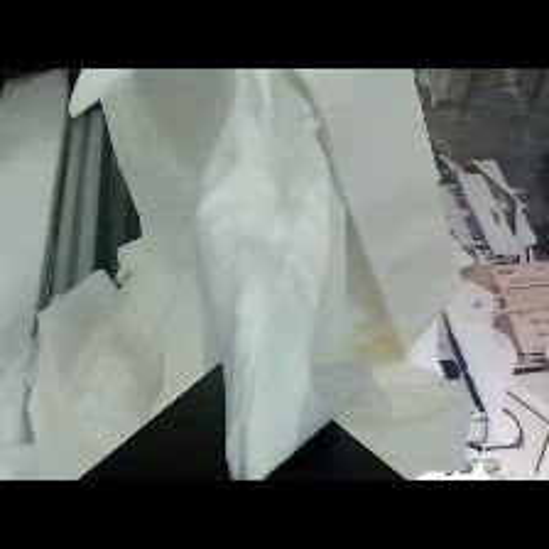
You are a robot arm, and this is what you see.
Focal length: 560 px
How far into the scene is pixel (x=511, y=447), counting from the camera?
About 36.6 cm from the camera.
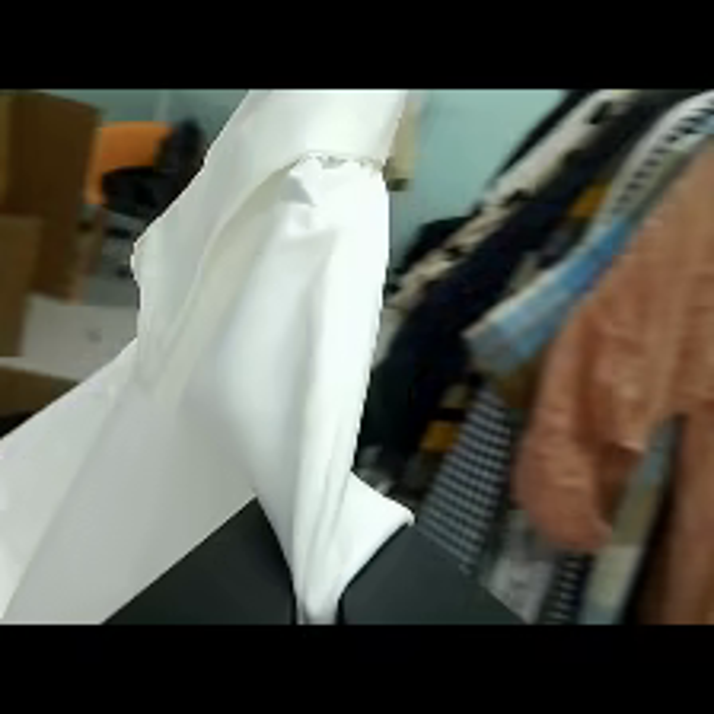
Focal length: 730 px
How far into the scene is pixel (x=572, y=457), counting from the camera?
About 100.8 cm from the camera.
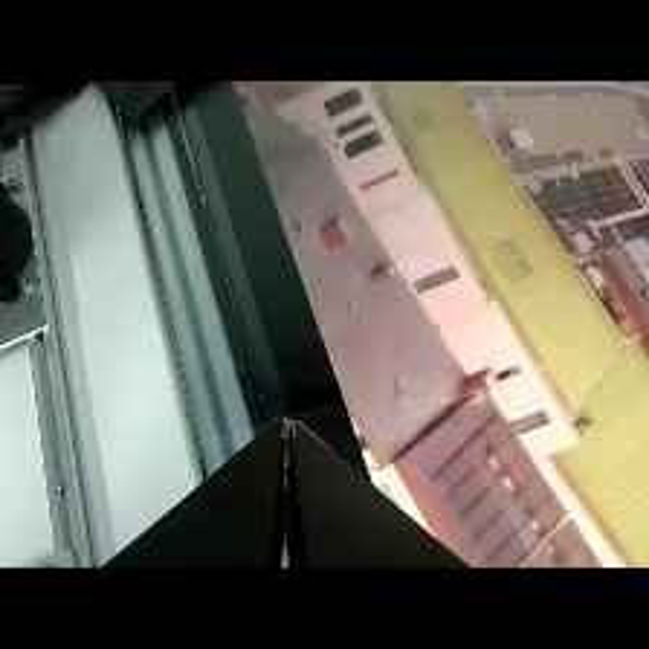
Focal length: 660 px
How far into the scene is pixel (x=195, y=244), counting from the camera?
About 49.8 cm from the camera.
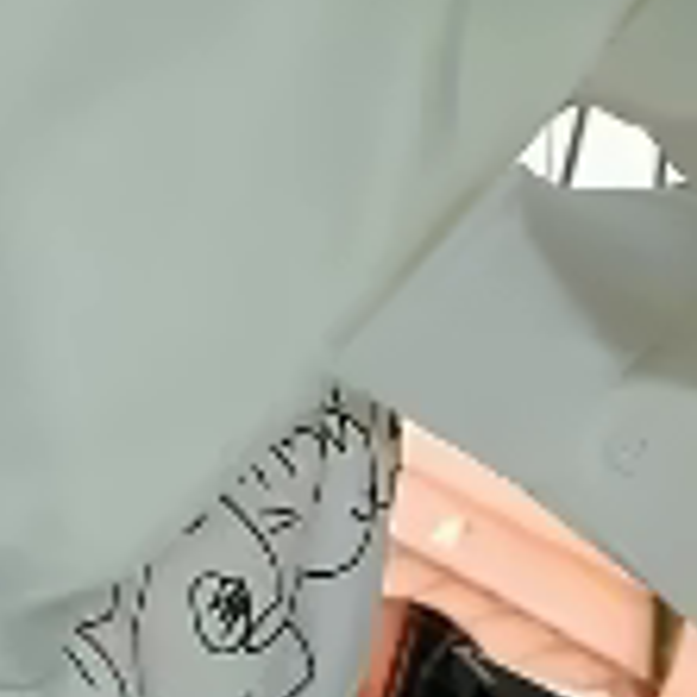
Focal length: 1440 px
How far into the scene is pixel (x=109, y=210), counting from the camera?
About 32.3 cm from the camera.
